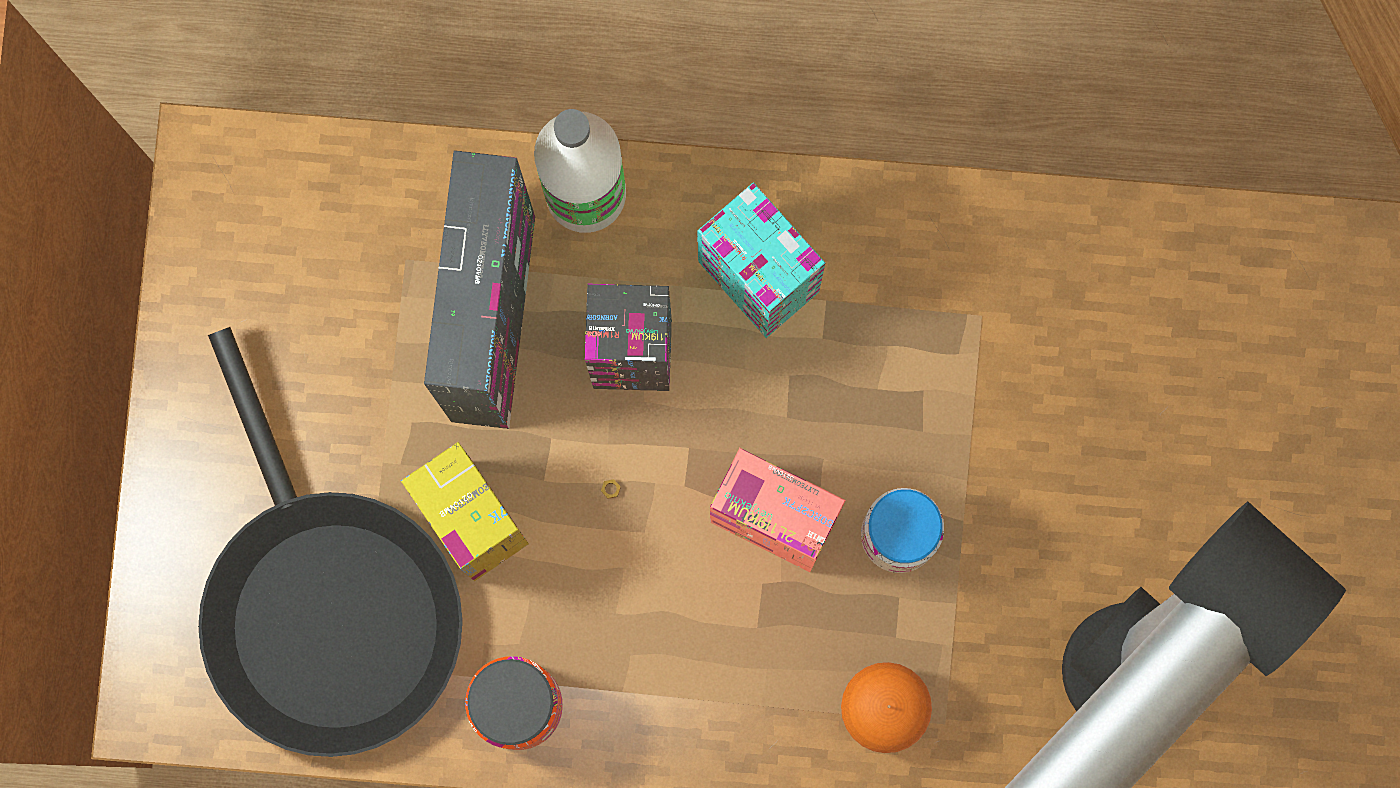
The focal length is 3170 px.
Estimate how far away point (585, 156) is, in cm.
273.7
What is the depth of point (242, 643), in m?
2.918
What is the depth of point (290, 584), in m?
2.924
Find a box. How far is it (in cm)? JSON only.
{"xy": [760, 260], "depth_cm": 279.2}
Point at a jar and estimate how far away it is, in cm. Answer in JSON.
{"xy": [513, 703], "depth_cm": 279.1}
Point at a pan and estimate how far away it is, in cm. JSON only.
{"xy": [324, 608], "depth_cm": 292.2}
